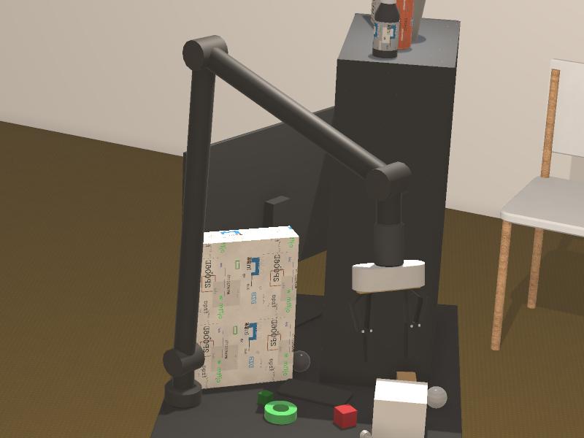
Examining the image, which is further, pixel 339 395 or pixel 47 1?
pixel 47 1

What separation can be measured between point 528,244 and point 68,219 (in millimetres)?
1699

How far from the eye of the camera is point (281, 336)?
3.233 meters

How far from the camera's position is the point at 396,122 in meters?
3.062

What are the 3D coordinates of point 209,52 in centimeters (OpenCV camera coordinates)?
(-14.7, -29.6, 286.5)

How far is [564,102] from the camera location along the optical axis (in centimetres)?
513.4

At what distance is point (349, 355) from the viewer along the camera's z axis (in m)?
3.241

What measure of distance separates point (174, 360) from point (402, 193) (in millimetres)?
652

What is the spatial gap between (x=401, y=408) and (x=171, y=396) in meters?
0.451

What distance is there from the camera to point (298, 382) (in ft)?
10.658

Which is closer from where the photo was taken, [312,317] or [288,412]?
[288,412]

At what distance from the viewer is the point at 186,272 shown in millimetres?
3042

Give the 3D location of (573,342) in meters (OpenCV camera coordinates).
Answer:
(0.896, 0.394, 5.145)

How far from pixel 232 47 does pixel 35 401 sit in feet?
7.449

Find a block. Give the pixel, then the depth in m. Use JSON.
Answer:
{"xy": [345, 416], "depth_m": 3.081}

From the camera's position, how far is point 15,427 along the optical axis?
175.41 inches

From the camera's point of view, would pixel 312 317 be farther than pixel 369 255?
Yes

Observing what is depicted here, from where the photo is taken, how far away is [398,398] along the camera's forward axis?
303.2 centimetres
